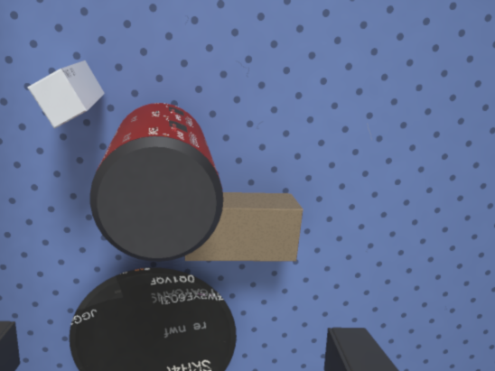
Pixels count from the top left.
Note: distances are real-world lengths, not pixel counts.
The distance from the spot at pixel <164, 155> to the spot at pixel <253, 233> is 131mm.
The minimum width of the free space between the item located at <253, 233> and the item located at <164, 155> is 5mm.
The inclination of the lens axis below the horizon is 70 degrees.
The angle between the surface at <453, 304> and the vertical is 90 degrees.
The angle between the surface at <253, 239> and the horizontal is 0 degrees.
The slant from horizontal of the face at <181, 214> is 0 degrees.
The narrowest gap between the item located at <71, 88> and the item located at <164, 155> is 21mm.
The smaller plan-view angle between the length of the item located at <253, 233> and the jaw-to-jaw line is 2 degrees.
